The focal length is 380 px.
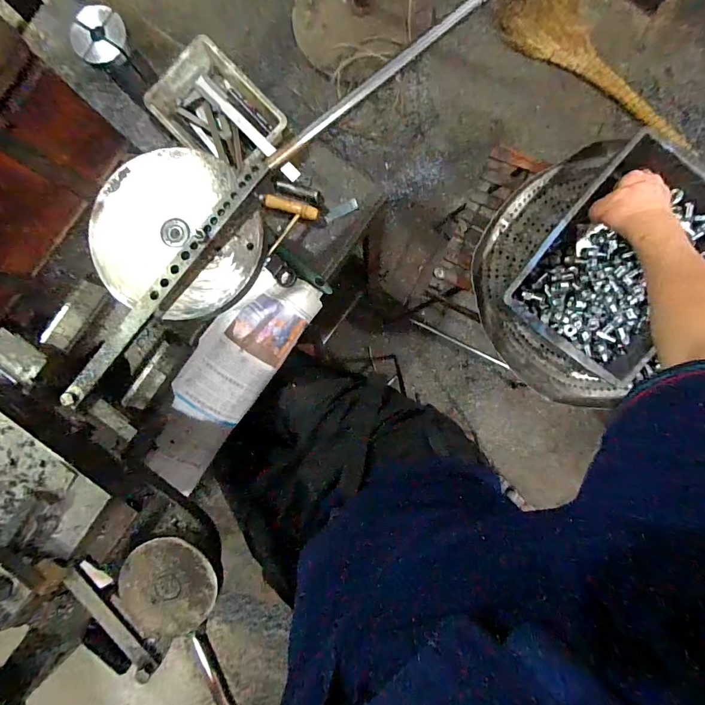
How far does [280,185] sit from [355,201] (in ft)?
0.36

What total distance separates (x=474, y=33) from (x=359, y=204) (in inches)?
45.61

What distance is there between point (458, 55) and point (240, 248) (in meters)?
1.30

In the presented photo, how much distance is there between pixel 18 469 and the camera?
37.4 cm

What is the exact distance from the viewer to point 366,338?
1.28m

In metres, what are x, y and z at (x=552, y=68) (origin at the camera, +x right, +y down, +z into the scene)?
(0.656, -0.930, 1.259)

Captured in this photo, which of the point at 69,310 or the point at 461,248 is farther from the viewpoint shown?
the point at 461,248

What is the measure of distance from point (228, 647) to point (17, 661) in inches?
34.41

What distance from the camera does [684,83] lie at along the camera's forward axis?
124.1cm

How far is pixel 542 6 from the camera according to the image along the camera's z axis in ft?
4.03

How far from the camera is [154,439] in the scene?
51.8 cm

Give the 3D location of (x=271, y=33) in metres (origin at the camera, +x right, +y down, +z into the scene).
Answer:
(-0.287, -1.126, 1.358)

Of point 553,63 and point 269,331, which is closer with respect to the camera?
point 269,331

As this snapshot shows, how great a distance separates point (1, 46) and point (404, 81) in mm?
1171

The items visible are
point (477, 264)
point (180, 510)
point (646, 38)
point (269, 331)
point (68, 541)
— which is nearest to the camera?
point (68, 541)

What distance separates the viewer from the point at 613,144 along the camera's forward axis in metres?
0.60

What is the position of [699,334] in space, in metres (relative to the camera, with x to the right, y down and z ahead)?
(0.297, -0.016, 0.328)

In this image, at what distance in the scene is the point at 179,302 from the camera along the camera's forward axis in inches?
16.73

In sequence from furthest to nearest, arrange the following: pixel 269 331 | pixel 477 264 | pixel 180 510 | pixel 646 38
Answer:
1. pixel 646 38
2. pixel 477 264
3. pixel 269 331
4. pixel 180 510

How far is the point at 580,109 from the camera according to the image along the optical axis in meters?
1.28

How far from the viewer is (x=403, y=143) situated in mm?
1291

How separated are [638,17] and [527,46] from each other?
0.35m

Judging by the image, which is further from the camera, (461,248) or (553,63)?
(553,63)
